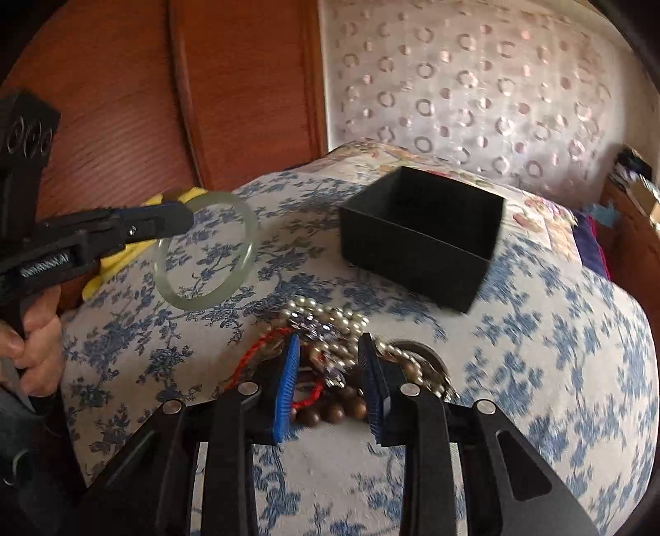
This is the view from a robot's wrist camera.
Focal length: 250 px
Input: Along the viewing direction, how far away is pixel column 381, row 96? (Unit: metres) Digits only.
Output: 1.663
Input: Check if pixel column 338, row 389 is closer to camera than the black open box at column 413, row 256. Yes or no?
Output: yes
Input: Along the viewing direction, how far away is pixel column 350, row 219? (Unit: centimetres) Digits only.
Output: 20.1
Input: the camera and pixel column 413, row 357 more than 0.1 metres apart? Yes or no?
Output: yes
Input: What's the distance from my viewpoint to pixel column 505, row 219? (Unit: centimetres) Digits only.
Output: 80.1
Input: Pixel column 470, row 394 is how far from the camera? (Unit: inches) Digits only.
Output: 5.4
